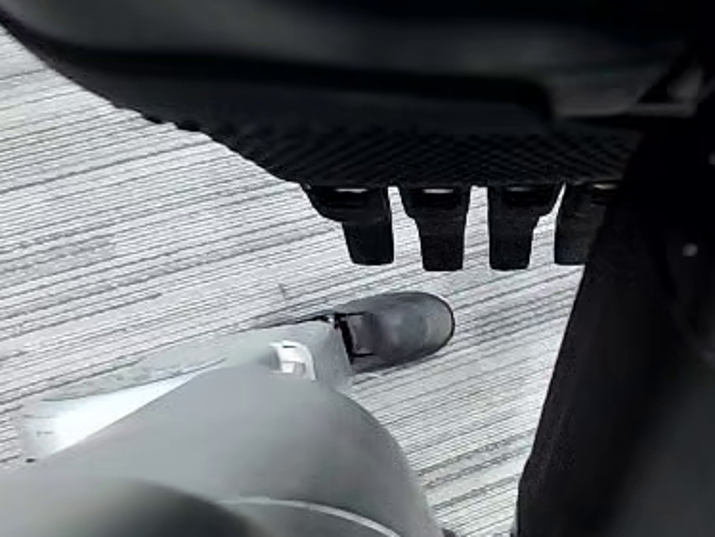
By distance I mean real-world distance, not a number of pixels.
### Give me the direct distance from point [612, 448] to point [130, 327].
approximately 56 centimetres

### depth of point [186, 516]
approximately 9 centimetres

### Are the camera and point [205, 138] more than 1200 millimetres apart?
no

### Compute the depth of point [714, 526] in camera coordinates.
approximately 5 centimetres

